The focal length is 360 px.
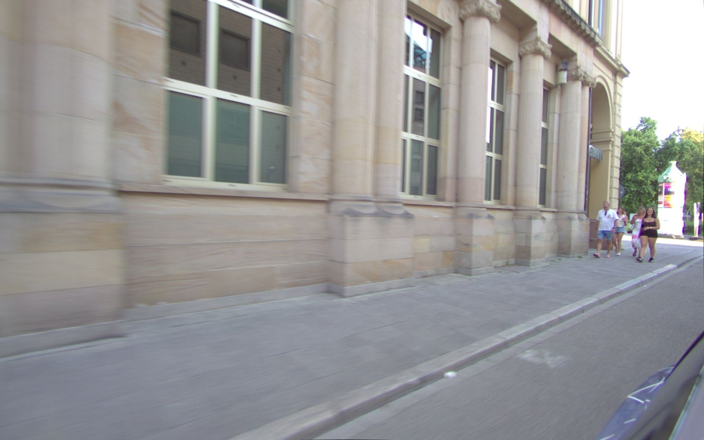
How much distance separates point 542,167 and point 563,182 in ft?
7.68

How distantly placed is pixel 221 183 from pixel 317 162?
1.55m

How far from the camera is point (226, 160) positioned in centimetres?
523

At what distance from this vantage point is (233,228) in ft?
16.1

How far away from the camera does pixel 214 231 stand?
4.71 m

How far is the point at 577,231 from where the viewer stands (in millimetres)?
11589

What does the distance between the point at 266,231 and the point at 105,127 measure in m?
2.24

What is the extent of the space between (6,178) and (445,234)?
22.7ft

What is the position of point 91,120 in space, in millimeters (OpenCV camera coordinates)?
(-2538, -907, 3612)

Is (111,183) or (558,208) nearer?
(111,183)

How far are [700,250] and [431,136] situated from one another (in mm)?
15168

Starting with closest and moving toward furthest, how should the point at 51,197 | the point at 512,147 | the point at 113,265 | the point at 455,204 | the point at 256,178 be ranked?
the point at 51,197
the point at 113,265
the point at 256,178
the point at 455,204
the point at 512,147

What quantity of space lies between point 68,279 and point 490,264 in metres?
7.61

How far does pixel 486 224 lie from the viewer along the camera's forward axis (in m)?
8.12

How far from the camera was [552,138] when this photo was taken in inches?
465

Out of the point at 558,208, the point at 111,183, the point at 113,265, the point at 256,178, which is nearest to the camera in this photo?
the point at 113,265

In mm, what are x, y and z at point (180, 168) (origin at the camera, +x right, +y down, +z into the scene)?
(-2228, -611, 4868)

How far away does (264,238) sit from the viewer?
5162 mm

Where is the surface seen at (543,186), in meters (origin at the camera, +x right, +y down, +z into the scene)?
(6.46, -0.92, 11.98)

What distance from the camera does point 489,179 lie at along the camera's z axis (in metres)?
9.61

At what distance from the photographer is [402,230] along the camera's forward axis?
6.37 metres

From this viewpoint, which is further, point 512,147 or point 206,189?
point 512,147

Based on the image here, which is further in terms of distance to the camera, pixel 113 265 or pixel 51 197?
pixel 113 265
